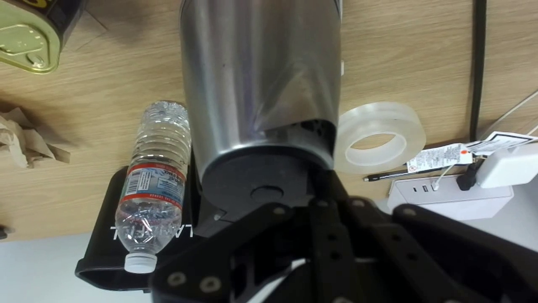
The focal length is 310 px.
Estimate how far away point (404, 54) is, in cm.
34.9
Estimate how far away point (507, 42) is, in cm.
34.4
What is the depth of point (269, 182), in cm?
18.4
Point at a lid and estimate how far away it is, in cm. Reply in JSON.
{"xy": [141, 261], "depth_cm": 29.7}
